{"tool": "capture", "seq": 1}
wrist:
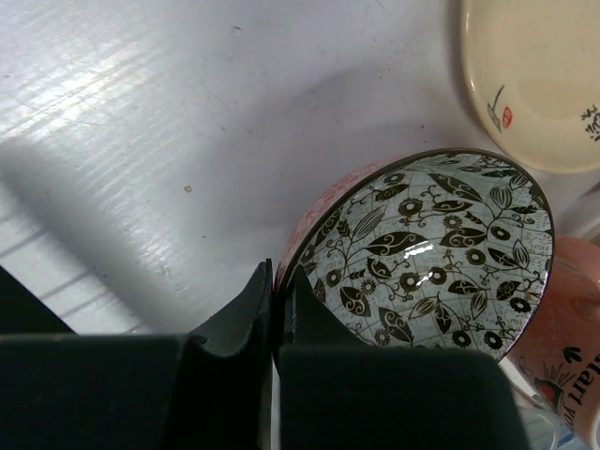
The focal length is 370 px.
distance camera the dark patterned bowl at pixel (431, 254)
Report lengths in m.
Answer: 0.181 m
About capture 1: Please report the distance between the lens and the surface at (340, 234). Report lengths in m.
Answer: 0.172 m
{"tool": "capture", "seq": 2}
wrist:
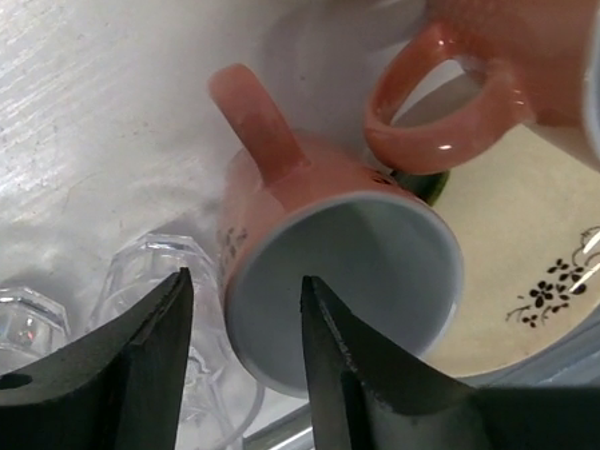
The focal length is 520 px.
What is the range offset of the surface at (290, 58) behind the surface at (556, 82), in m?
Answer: 0.076 m
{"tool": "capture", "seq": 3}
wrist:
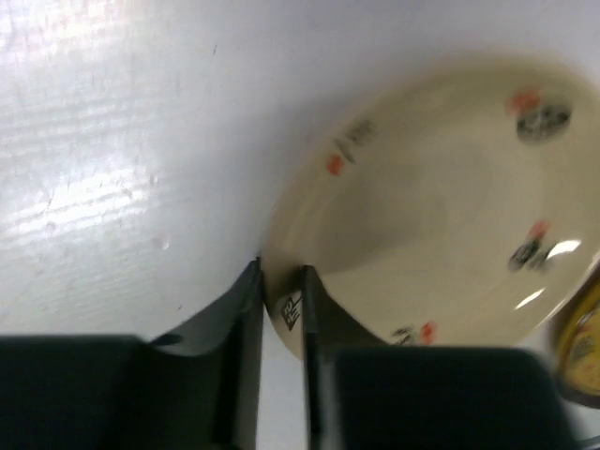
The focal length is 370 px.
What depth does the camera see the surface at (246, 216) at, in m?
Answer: 0.138 m
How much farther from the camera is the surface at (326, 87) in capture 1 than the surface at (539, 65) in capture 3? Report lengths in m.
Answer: 0.030 m
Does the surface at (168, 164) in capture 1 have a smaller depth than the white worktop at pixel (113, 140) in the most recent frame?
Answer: No
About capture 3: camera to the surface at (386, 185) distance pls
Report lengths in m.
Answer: 0.135 m
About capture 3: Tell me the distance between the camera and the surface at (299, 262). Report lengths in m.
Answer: 0.145 m
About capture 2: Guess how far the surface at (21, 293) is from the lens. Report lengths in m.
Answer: 0.212 m
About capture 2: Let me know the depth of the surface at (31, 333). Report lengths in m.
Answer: 0.211 m
